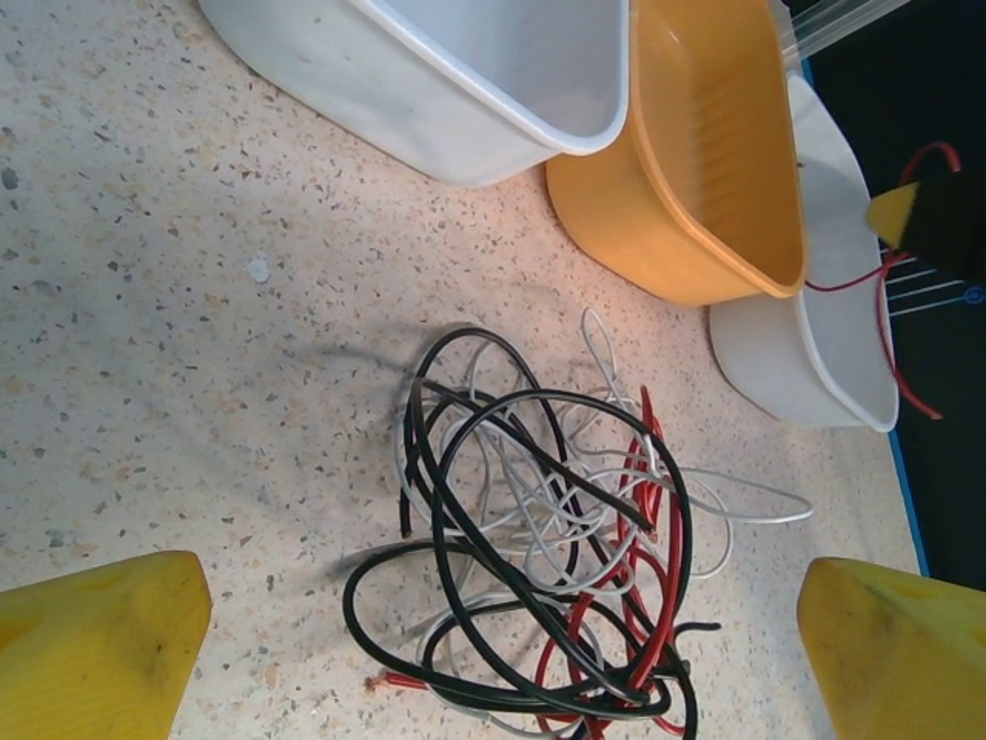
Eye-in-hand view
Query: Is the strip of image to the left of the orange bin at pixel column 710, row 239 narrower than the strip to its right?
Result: no
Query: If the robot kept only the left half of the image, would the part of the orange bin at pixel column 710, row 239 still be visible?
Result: no
